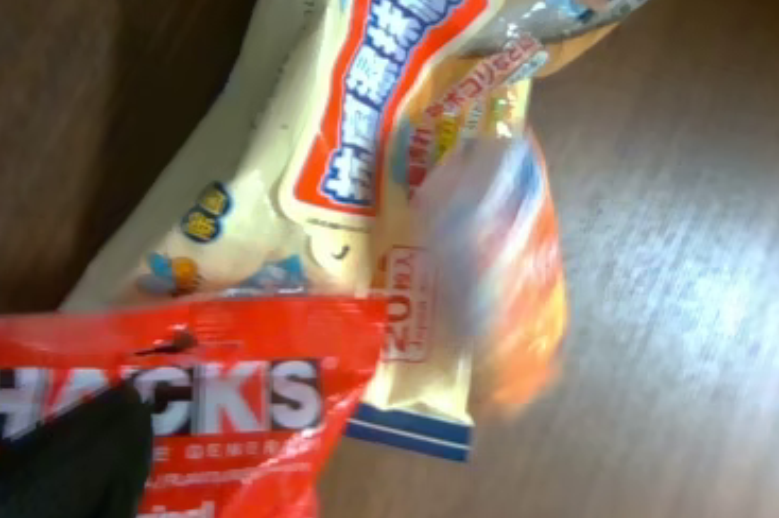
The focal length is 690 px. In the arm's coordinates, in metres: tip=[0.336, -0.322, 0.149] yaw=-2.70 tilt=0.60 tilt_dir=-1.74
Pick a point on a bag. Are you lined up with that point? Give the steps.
Bag: pixel (249, 368)
Going straight down, the gripper lands at: (331, 311)
Error right in the picture ~ -0.022 m
Error up in the picture ~ -0.014 m
Picture right, in the arm's axes = (cos(yaw), sin(yaw)) = (cos(-2.70), sin(-2.70)) = (-0.904, -0.427)
Picture up, in the arm's axes = (-sin(yaw), cos(yaw)) = (0.427, -0.904)
Move = error right * picture right + error up * picture up = -0.022 * (-0.904, -0.427) + (-0.014) * (0.427, -0.904) = (0.014, 0.022) m
Goal = tip + move = (0.336, -0.322) + (0.014, 0.022) = (0.350, -0.300) m
Distance to move = sqrt(0.014**2 + 0.022**2) = 0.026 m
Lined up (within 0.02 m)? 0.026 >= 0.02, so no
